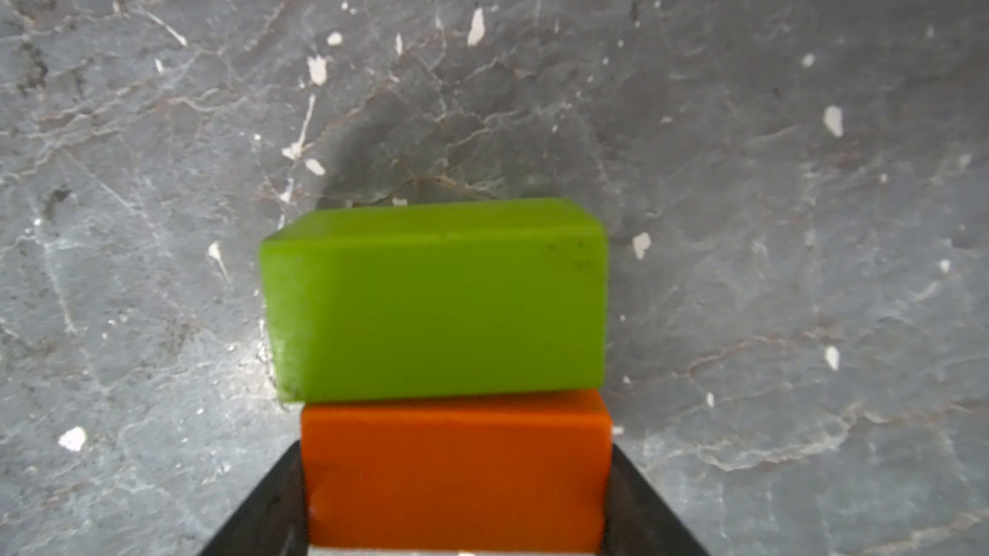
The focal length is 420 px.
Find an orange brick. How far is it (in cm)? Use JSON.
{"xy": [481, 474], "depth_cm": 8.0}
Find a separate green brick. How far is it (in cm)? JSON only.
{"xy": [423, 300], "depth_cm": 7.5}
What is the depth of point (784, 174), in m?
0.101
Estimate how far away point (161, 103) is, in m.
0.097
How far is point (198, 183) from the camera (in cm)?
10.0
